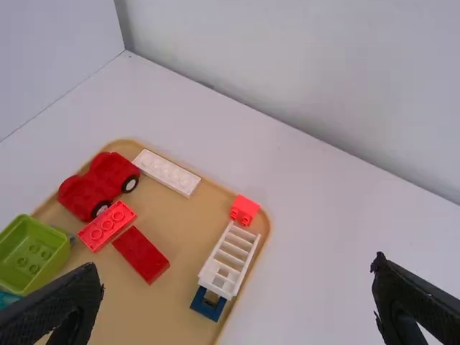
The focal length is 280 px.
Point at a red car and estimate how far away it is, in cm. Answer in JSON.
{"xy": [99, 184], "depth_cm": 35.4}
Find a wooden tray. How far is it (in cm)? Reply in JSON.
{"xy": [265, 223], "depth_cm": 37.8}
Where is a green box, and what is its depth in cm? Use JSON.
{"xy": [31, 253], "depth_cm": 30.7}
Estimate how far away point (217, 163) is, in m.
0.428
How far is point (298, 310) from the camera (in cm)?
32.8
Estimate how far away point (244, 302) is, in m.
0.326
